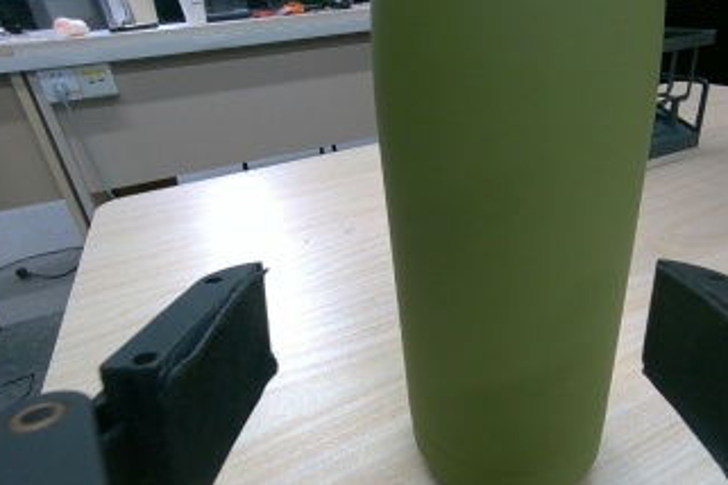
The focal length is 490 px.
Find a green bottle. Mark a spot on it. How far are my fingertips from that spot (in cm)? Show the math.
Where the fingertips would meet: pixel (461, 284), depth ≈ 11.4 cm
Green bottle: pixel (518, 62), depth ≈ 9.9 cm
Ahead = object depth - fingertip depth = 9.9 - 11.4 = -1.5 cm
Right of the fingertips ≈ 1.0 cm
Down from the fingertips ≈ -4.6 cm
Distance = √(ahead² + right² + down²) = √((-1.5)² + 1.0² + (-4.6)²) = 4.9 cm
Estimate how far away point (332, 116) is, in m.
1.68
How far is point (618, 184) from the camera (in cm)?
11.7
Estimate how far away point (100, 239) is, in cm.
40.7
